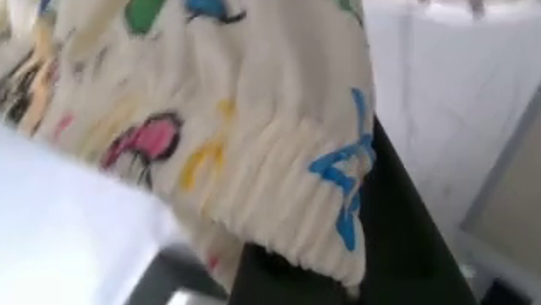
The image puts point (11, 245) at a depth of 70.7 centimetres.
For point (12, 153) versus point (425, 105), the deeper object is point (425, 105).
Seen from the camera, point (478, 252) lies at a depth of 111.5 centimetres.
